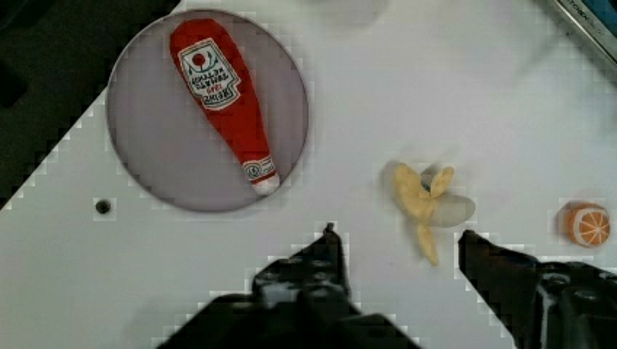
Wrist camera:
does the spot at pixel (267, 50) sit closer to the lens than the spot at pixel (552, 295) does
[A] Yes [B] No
[B]

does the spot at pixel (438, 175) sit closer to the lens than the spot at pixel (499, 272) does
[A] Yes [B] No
[B]

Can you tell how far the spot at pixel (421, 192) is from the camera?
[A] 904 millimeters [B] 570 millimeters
[B]

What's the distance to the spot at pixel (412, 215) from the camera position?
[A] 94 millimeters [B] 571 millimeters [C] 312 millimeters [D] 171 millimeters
[B]

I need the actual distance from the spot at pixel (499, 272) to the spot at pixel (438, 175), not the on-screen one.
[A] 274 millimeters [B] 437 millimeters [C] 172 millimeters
[B]

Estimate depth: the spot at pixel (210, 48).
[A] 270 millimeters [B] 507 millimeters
[B]

